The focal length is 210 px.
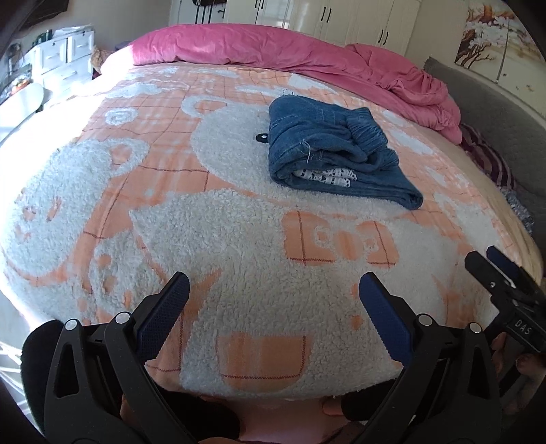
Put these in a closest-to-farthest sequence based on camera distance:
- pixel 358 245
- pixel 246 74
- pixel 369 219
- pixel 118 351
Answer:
pixel 118 351, pixel 358 245, pixel 369 219, pixel 246 74

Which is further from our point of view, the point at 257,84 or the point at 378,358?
the point at 257,84

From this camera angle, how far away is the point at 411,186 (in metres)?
0.209

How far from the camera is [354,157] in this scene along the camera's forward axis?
17.2 centimetres

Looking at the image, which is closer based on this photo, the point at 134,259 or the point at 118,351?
the point at 118,351

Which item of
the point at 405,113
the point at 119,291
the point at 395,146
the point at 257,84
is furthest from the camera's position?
the point at 405,113

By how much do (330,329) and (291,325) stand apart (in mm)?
26

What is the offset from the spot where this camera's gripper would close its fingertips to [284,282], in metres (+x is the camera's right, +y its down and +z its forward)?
(0.008, 0.007, 0.001)

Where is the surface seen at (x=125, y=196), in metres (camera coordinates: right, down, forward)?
(-0.123, -0.018, 0.144)

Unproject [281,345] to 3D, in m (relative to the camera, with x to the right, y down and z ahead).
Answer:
(0.005, 0.078, 0.112)

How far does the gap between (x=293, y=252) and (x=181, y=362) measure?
0.106 m

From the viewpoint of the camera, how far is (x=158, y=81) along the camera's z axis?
36.3 cm

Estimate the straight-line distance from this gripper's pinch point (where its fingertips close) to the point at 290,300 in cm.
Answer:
2.1

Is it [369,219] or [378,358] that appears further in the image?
[369,219]

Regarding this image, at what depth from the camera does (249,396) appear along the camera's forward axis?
3.85 inches

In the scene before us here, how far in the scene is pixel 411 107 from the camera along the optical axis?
26.17 inches

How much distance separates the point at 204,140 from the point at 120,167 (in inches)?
3.90

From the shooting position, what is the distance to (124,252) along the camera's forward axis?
0.118m

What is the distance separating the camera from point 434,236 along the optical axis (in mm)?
188

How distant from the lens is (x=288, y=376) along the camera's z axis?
10.5 centimetres

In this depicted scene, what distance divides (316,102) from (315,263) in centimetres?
22.7

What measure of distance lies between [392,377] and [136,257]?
21.6 cm

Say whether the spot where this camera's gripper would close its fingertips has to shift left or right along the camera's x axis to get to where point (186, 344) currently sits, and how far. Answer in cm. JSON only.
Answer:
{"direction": "left", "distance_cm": 5.1}

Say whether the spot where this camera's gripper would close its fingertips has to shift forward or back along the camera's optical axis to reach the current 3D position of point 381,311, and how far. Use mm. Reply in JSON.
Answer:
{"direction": "back", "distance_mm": 49}

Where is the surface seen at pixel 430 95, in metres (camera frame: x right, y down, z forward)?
(0.713, -0.556, 0.623)

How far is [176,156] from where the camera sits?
18.9 cm

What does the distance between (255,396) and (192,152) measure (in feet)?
0.719
